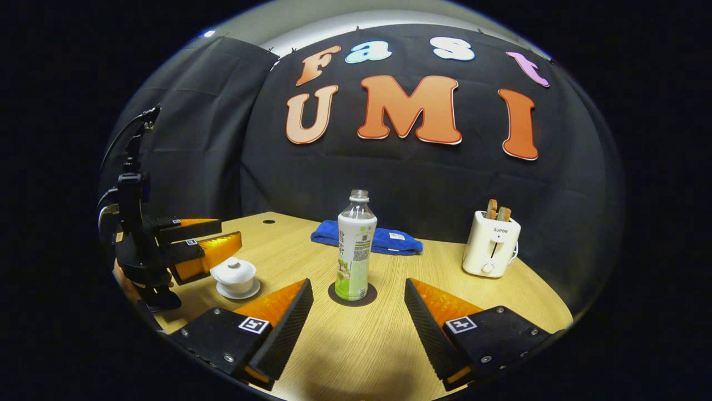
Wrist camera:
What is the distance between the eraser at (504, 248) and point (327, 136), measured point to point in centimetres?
I don't see any eraser in this image.
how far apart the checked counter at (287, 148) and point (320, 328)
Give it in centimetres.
I'd need a view that shows the checked counter, and this one doesn't.
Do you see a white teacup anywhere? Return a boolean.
True
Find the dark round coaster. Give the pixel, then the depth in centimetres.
(353, 302), 20.4 cm
